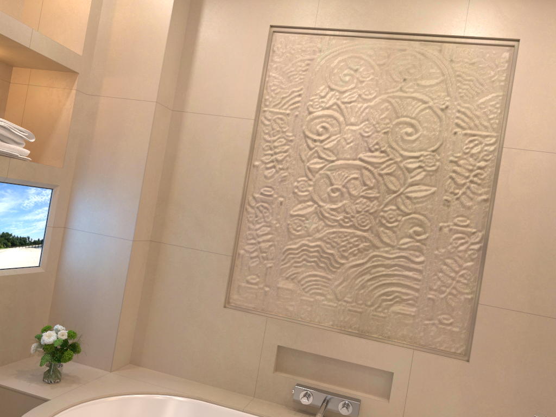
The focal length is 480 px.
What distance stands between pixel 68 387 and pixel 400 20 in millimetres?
2063

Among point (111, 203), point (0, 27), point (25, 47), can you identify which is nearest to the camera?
point (0, 27)

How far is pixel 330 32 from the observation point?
2.17 metres

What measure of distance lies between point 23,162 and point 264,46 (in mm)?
1161

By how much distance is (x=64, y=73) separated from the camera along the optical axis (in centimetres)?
224

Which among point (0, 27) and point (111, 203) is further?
point (111, 203)

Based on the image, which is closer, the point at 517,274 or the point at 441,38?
the point at 517,274

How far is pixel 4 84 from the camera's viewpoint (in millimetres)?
2282

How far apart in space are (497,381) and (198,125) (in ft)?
5.56

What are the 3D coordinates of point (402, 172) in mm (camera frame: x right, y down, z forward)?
(535, -155, 2069)

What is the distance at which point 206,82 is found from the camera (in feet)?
7.54

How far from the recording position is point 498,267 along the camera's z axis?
1.93 meters

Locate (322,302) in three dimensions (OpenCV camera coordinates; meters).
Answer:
(0.20, 0.41, 2.13)

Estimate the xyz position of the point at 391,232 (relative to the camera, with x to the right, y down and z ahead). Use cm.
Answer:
(49, 10, 207)

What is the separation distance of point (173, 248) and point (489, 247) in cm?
140

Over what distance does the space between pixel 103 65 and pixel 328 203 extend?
1242 millimetres

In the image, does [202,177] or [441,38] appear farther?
[202,177]

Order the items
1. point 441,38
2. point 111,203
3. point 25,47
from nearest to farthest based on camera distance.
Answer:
point 25,47 < point 441,38 < point 111,203

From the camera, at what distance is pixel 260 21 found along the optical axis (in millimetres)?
2246

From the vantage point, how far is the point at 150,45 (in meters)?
2.22

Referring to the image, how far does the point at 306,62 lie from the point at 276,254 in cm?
89

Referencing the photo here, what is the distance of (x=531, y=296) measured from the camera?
189 cm

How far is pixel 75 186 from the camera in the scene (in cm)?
227
